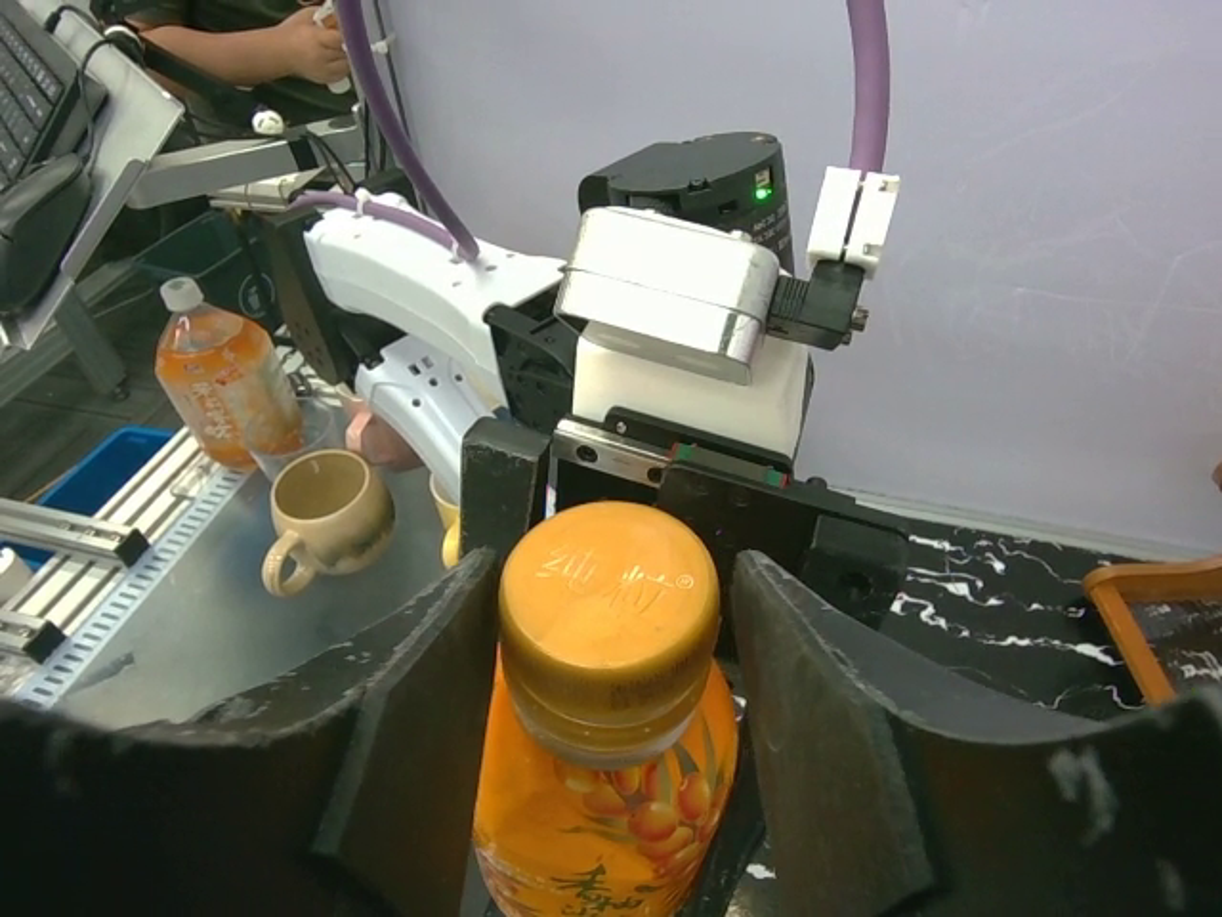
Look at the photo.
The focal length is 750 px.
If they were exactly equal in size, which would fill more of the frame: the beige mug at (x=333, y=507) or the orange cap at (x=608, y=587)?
the orange cap
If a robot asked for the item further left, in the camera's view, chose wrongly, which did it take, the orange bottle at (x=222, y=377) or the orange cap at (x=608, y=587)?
the orange cap
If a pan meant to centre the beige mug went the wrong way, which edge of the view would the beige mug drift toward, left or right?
left
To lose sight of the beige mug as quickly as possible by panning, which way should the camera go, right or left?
right
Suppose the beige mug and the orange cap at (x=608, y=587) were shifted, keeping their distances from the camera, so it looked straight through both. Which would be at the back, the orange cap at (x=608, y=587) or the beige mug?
the beige mug
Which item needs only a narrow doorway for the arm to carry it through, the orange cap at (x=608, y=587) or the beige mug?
the orange cap
